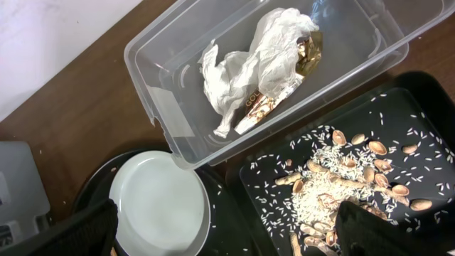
How far is the black rectangular tray at (414, 96) laterally from where the fingertips are?
1) 0.23 meters to the left 2) 0.23 meters to the right
2
To grab the plate at (158, 194), do I steer left or right?
1) left 2) right
1
gripper pushed 0.1 meters where it points... still short of the plate at (158, 194)?
1) Yes 2) No
1
